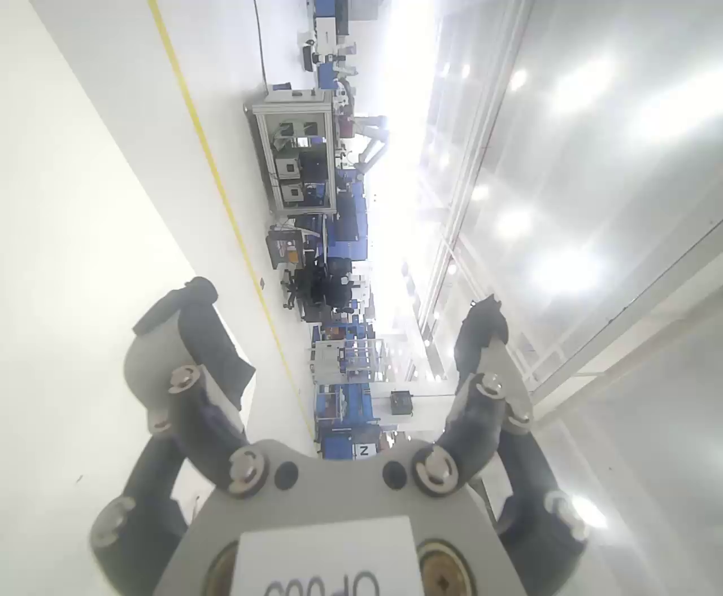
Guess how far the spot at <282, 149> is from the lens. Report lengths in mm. Roughly 3104 millimetres
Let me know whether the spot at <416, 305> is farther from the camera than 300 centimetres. Yes
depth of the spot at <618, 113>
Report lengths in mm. Roughly 2662 millimetres
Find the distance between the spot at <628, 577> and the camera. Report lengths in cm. Roughly 317.5 centimetres
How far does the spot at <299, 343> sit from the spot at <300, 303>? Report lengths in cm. Roughly 81.3 centimetres
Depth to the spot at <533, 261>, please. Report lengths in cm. Roughly 386.1 centimetres
